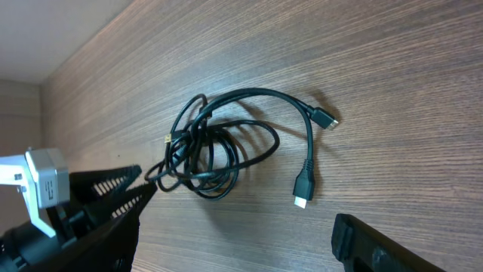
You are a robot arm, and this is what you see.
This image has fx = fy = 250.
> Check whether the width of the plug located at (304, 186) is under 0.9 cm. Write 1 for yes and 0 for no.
0
